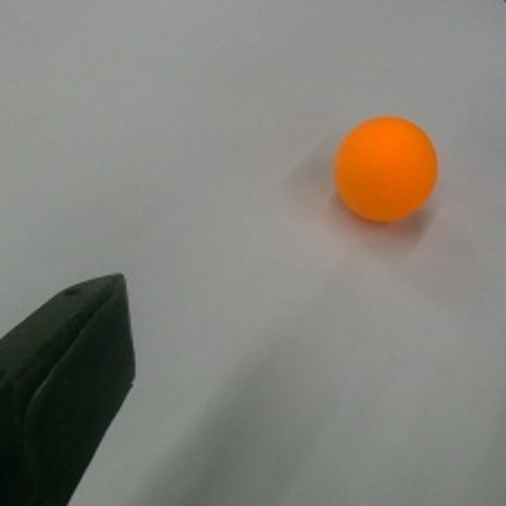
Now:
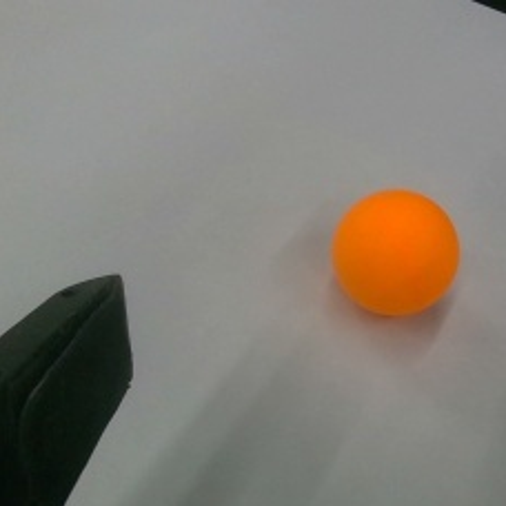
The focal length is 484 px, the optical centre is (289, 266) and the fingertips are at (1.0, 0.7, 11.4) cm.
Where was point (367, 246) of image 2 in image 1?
[363, 159]
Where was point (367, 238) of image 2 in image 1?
[364, 153]
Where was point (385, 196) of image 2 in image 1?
[378, 122]
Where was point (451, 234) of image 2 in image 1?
[433, 154]
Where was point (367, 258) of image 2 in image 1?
[363, 169]
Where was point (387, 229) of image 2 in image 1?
[380, 145]
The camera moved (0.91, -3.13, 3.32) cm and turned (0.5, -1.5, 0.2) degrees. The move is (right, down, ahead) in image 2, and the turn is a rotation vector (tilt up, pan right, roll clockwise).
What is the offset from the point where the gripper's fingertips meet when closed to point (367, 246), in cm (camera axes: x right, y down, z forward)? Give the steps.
Same point in image 1: (363, 159)
Lens distortion: small
With the camera's turn undone = (363, 159) rotated by (-0.5, 1.5, -0.2) degrees = (376, 163)
Parallax in y = 163 - 246 = -83 px
Pixels from centre = 163 - 266 = -103 px
Depth = (focal length * move down - pixels from centre * move ahead) / parallax = (484 * (-3.13) - (-103) * 3.32) / (-83) = (-1514.92 - (-341.96)) / (-83) = -1172.96 / (-83) = 14.1 cm
Right of the camera = (x - centre x) * depth / focal length = (367 - 289) * 14.1 / 484 = 2.3 cm
Down from the camera = (y - centre y) * depth / focal length = (246 - 266) * 14.1 / 484 = -0.6 cm
From the fingertips = (right, down, depth) - fingertips = (2.3, -0.6, 14.1) - (1.0, 0.7, 11.4) = (1.3, -1.3, 2.7) cm
Between the fingers? no
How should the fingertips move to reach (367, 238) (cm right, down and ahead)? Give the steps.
Same point in image 1: (364, 153)
Lens distortion: small
With the camera's turn undone = (364, 153) rotated by (-0.5, 1.5, -0.2) degrees = (376, 157)
Parallax in y = 157 - 238 = -81 px
Pixels from centre = 157 - 266 = -109 px
Depth = (focal length * move down - pixels from centre * move ahead) / parallax = (484 * (-3.13) - (-109) * 3.32) / (-81) = (-1514.92 - (-361.88)) / (-81) = -1153.04 / (-81) = 14.2 cm
Right of the camera = (x - centre x) * depth / focal length = (367 - 289) * 14.2 / 484 = 2.3 cm
Down from the camera = (y - centre y) * depth / focal length = (238 - 266) * 14.2 / 484 = -0.8 cm
From the fingertips = (right, down, depth) - fingertips = (2.3, -0.8, 14.2) - (1.0, 0.7, 11.4) = (1.3, -1.5, 2.8) cm
Between the fingers? no
